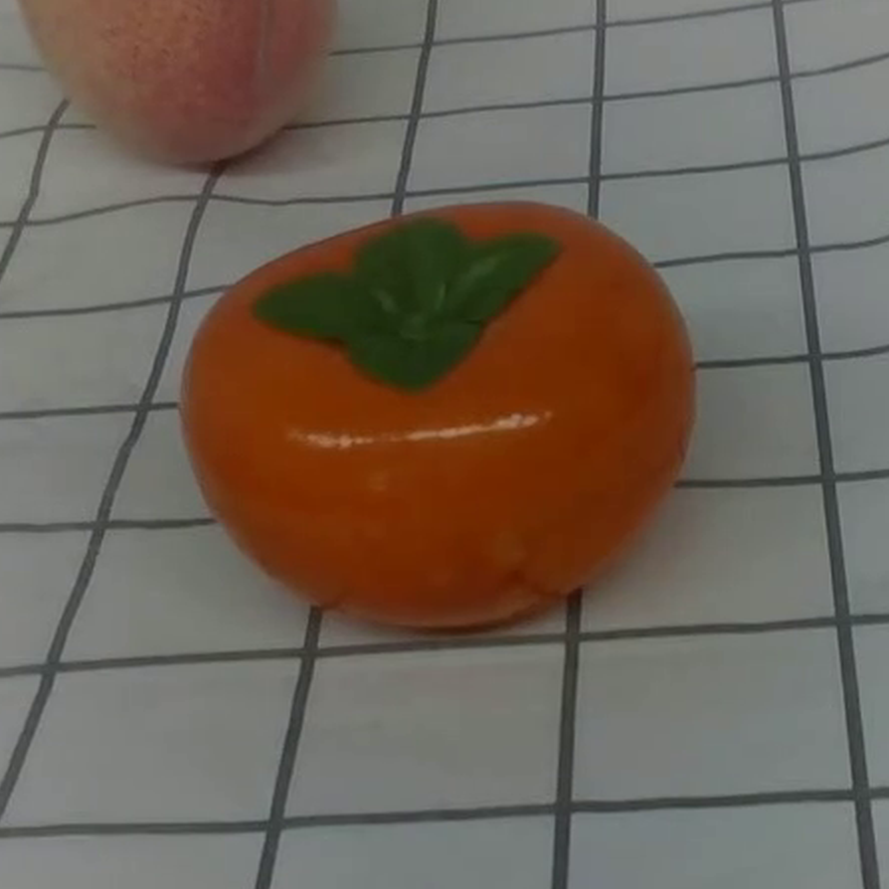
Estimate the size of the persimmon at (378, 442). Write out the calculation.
Actual size ≈ 8.5 cm
Edge pixels: (204, 496), (691, 346)
Size in the image = √((691 − 204)² + (496 − 346)²) = 510 px
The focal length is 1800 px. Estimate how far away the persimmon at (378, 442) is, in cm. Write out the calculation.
Distance from the camera = focal length × actual size / size in the image = 1800 × 8.5 / 510 = 30.0 cm
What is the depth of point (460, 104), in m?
0.466
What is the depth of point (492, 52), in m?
0.485
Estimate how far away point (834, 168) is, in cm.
41.9
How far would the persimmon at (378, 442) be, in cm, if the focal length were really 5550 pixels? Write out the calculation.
Distance from the camera = focal length × actual size / size in the image = 5550 × 8.5 / 510 = 92.5 cm
